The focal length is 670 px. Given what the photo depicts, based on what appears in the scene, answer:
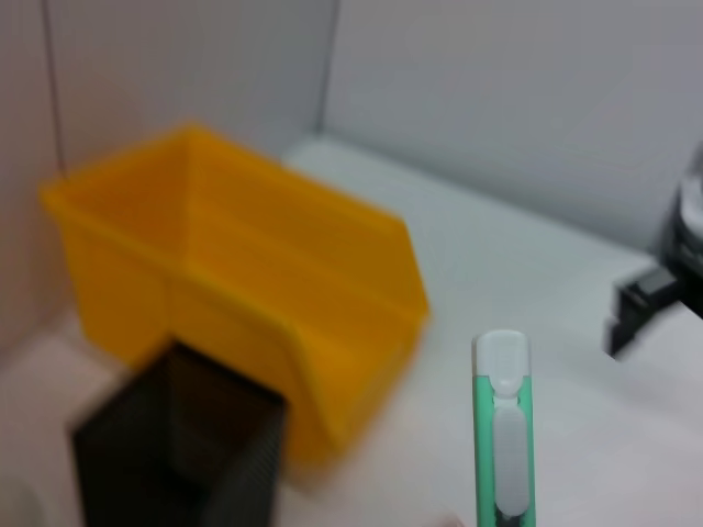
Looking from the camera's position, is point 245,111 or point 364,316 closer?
point 364,316

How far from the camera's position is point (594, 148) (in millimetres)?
716

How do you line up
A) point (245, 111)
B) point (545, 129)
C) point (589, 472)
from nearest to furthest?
point (589, 472) → point (245, 111) → point (545, 129)

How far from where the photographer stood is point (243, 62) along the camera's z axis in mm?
601

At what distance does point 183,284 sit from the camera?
15.03 inches

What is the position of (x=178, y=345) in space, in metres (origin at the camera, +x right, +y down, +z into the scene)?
(-0.083, 0.039, 0.334)

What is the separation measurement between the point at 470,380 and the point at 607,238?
13.17 inches

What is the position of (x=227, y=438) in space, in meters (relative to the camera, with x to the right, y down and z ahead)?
(-0.062, 0.091, 0.356)

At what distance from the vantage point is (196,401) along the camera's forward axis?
1.150 ft

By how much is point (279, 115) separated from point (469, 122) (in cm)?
21.2

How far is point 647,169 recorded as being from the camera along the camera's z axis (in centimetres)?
70.8

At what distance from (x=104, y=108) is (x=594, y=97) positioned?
48.2cm

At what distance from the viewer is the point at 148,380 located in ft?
1.099

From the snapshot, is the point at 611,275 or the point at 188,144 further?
the point at 611,275

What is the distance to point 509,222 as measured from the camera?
69.3 cm

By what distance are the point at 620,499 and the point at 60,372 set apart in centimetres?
37.6

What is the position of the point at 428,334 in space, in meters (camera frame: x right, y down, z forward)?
(0.068, 0.055, 0.538)

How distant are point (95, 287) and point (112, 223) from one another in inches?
1.86

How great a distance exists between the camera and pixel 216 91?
1.900 feet

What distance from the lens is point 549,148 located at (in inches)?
28.86

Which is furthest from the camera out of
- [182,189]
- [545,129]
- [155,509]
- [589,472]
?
[545,129]

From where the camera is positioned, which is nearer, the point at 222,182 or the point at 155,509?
the point at 155,509

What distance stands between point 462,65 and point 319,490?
491 millimetres
